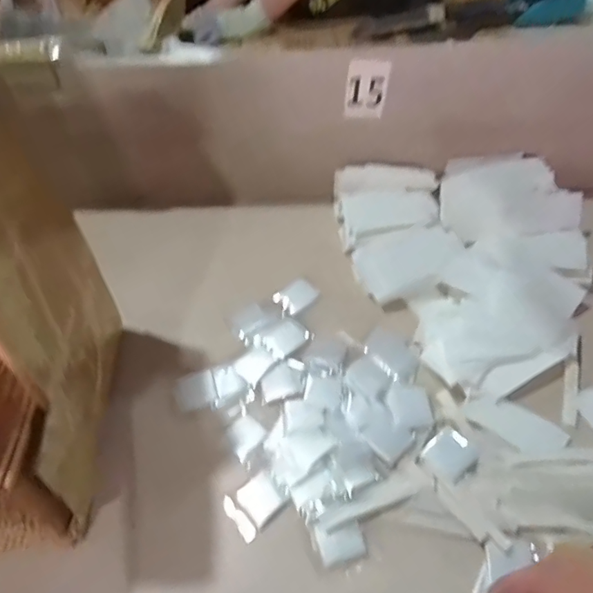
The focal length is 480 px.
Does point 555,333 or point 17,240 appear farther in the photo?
point 555,333

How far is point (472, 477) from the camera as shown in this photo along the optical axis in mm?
446

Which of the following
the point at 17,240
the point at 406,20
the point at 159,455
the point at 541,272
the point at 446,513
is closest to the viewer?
the point at 17,240

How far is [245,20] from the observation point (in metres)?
1.01

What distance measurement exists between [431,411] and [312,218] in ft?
1.15

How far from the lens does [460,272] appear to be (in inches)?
22.34

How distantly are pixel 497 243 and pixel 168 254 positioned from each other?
48.7 cm

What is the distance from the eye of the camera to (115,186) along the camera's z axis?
26.64 inches

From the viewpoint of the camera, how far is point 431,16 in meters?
0.97

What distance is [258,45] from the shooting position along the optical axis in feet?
3.30

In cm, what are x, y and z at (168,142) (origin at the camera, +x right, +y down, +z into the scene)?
(-17.2, -20.8, 65.2)

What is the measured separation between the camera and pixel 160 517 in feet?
1.47

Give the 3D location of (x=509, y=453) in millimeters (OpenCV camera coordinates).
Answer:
(200, 147, 454)

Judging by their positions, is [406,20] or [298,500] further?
[406,20]

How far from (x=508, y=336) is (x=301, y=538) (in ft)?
0.97

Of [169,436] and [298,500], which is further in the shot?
[169,436]

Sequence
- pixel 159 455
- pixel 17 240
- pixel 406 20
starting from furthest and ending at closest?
pixel 406 20 → pixel 159 455 → pixel 17 240

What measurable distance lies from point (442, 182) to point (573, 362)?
279 mm

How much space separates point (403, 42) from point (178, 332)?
2.380ft

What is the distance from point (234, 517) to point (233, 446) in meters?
0.07

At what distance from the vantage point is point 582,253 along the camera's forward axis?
562 millimetres

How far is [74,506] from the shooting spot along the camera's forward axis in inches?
15.64

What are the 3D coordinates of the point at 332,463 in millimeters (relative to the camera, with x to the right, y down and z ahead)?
(34, 158, 459)
